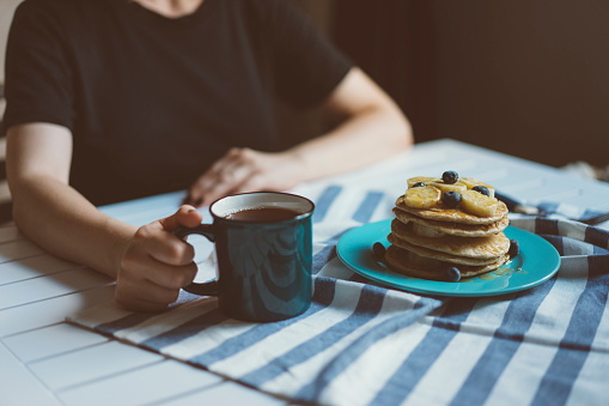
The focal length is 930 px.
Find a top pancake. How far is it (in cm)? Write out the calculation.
Location: (452, 213)
Opposite edges: (396, 206), (506, 214)
Size in pixels = sqrt((506 - 396)**2 + (214 - 206)**2) = 110 px
Actual size ~ 9.6 cm
Depth = focal length * actual size / size in pixels = 930 * 9.6 / 110 = 81.2 cm
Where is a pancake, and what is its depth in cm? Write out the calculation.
Location: (448, 229)
Opposite edges: (387, 236), (509, 222)
Size in pixels = sqrt((509 - 387)**2 + (236 - 222)**2) = 123 px
Actual size ~ 10.8 cm
Depth = focal length * actual size / size in pixels = 930 * 10.8 / 123 = 81.7 cm
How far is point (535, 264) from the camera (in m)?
0.841
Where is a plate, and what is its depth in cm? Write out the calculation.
Location: (485, 284)
Opposite edges: (339, 255), (556, 270)
Size in pixels = sqrt((556 - 339)**2 + (270 - 255)**2) = 218 px
Actual size ~ 19.7 cm
Depth = focal length * actual size / size in pixels = 930 * 19.7 / 218 = 84.0 cm
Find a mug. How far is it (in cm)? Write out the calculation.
Location: (259, 255)
Opposite edges: (259, 192), (260, 321)
Size in pixels = sqrt((260 - 259)**2 + (321 - 192)**2) = 129 px
Actual size ~ 10.6 cm
Depth = focal length * actual size / size in pixels = 930 * 10.6 / 129 = 76.4 cm
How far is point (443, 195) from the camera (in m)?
0.818
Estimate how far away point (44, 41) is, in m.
1.144
